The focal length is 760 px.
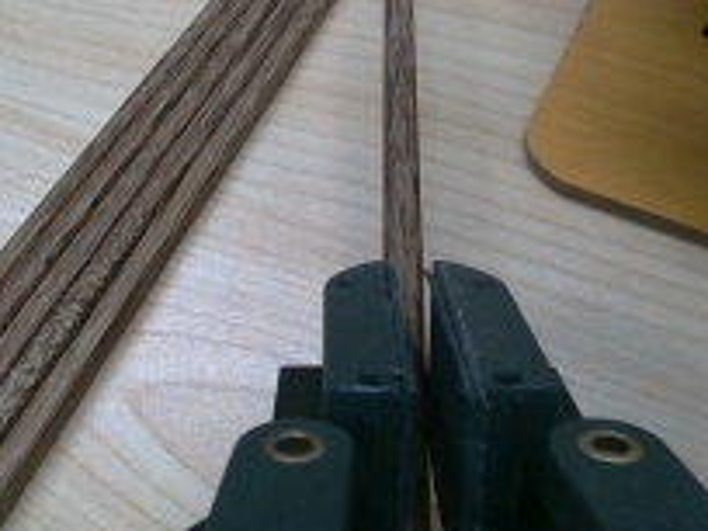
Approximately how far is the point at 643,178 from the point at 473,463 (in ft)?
0.28

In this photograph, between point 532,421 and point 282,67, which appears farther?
point 282,67

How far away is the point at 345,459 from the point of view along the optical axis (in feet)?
0.22

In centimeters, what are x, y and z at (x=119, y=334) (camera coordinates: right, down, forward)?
(-4.3, 1.3, 13.8)

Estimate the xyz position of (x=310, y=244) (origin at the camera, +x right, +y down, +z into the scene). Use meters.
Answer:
(-0.008, -0.004, 0.145)

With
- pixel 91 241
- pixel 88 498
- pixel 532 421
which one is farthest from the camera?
pixel 91 241

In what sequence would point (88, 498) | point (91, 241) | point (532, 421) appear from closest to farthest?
point (532, 421) < point (88, 498) < point (91, 241)

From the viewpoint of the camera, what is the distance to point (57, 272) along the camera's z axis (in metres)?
0.14

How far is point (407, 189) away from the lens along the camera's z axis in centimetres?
11.0

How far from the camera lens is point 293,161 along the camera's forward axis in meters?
0.15

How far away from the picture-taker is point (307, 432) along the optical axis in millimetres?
72

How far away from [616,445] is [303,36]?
124 millimetres

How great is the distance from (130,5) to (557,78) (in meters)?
0.10

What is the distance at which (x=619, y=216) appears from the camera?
0.465ft

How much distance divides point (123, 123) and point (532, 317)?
9.4cm

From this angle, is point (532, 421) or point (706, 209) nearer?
point (532, 421)

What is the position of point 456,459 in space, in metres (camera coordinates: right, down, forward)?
(0.011, 0.021, 0.080)

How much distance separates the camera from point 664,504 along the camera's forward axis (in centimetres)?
6.1

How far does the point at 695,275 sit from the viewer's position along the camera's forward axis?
13.5 centimetres

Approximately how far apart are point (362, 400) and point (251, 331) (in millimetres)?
64

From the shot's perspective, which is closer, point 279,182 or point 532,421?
point 532,421

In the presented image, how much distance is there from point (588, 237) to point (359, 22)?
2.88 inches

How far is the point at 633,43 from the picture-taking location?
15.8cm
